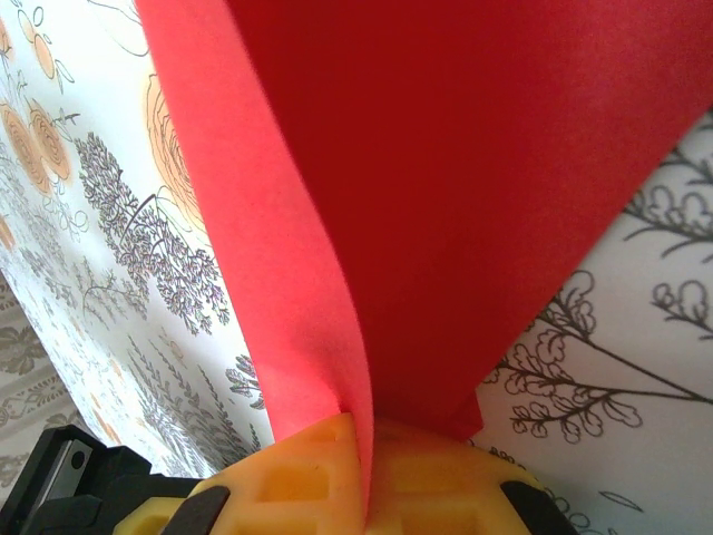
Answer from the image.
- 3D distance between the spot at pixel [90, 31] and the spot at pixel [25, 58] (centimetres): 6.0
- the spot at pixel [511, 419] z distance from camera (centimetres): 6.5
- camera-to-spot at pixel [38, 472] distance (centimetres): 14.6
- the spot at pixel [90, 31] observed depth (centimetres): 10.2
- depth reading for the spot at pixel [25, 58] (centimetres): 14.0
